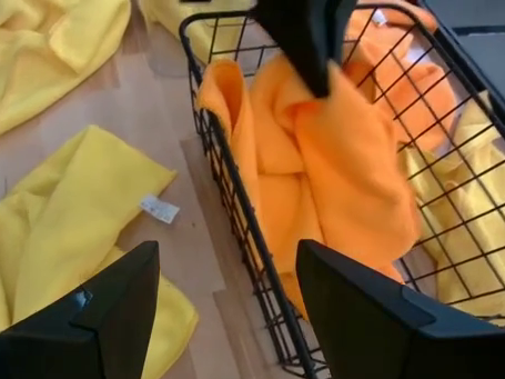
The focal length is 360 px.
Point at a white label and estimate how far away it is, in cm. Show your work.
Position in the image: (162, 210)
Endpoints: (142, 200), (175, 216)
Apparent span = sqrt((175 - 142)^2 + (216 - 200)^2) = 37 px
Actual span: about 3.2 cm
Distance = focal length * actual span / apparent span = 360 * 3.2 / 37 = 31.1 cm
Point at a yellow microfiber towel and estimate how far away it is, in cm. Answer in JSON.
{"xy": [33, 245], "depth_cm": 26.9}
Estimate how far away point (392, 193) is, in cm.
27.7
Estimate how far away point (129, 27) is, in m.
0.432
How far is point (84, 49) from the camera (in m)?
0.373
